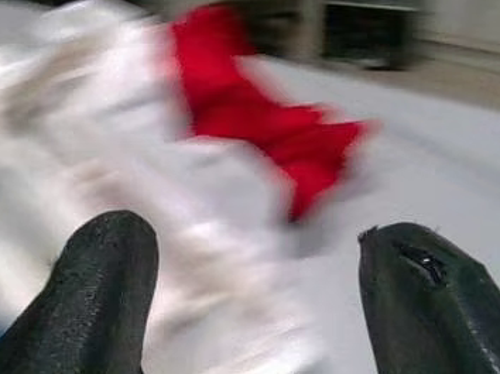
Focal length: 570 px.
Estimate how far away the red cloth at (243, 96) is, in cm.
31.6
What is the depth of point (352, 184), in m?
0.34
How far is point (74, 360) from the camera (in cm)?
6.3
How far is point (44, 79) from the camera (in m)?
0.28
